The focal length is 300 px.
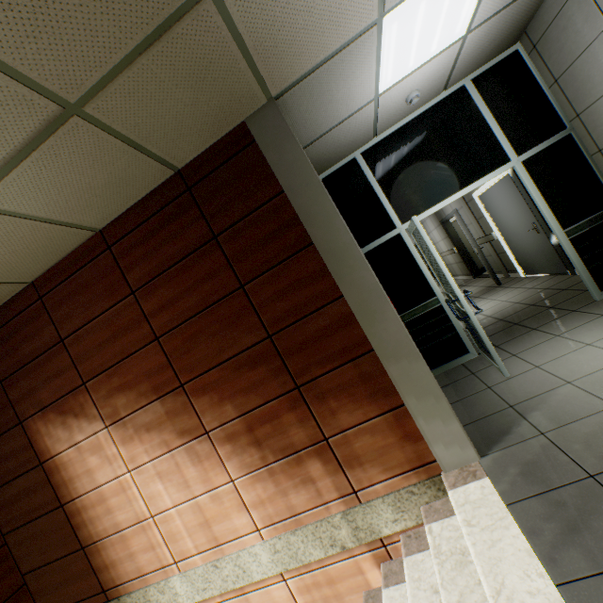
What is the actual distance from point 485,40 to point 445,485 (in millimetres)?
4496

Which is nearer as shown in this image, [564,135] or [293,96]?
[293,96]

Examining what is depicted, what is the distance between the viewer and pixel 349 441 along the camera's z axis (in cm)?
254

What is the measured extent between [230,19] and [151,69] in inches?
21.2

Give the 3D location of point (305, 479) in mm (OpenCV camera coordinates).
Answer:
(37, 1557, 2643)

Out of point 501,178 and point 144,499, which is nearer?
point 144,499

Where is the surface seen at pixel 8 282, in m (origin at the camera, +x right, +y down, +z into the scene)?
(-2.86, -0.19, 2.94)

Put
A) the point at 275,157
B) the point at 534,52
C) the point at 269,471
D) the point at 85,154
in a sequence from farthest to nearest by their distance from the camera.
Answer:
the point at 534,52
the point at 269,471
the point at 275,157
the point at 85,154

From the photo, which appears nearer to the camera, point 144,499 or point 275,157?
point 275,157

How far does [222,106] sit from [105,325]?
229 cm

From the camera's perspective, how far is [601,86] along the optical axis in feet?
10.3

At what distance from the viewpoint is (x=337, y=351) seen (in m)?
2.51

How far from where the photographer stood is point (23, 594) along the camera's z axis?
337cm

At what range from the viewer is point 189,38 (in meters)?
1.70

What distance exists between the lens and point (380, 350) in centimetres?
241

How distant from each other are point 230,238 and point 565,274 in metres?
5.97

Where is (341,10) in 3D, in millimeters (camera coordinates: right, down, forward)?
(271, -1970, 2043)

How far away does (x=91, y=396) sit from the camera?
3076 mm

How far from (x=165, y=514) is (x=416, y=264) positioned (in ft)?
13.6

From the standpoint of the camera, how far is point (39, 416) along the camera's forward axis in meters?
3.24

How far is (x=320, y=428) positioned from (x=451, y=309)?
2.10 m

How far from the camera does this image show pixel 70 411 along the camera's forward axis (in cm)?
315

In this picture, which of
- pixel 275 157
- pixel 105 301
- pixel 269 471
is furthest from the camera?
pixel 105 301
